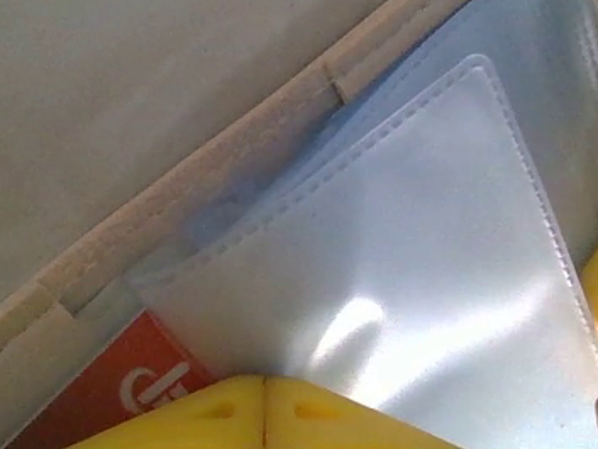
card holder (x, y): (236, 151)
pixel (564, 22) distance from lens (mm): 106
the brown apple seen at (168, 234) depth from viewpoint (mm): not visible
